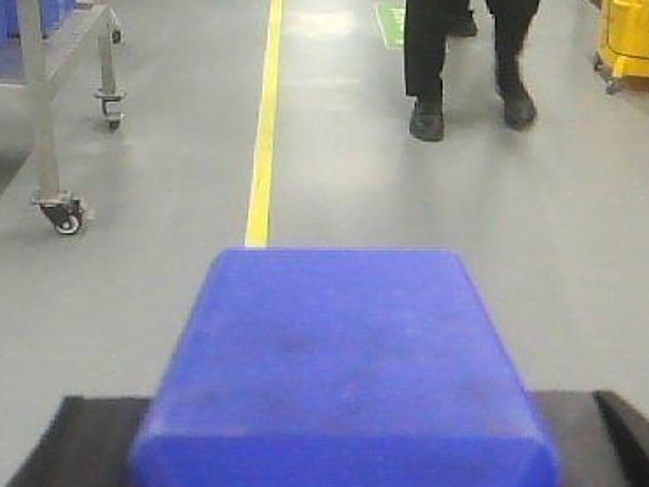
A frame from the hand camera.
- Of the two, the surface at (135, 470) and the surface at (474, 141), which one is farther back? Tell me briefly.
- Looks like the surface at (474, 141).
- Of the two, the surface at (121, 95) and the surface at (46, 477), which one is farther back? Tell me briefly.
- Looks like the surface at (121, 95).
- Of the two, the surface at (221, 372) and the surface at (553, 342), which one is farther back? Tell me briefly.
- Looks like the surface at (553, 342).
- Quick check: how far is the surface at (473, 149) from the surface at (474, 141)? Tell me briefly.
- I'd say 0.06 m.
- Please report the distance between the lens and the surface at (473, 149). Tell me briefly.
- About 2.61 m.
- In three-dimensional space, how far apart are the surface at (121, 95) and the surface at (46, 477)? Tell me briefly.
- ~2.61 m
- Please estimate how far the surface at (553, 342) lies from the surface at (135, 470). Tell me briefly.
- Around 1.78 m.
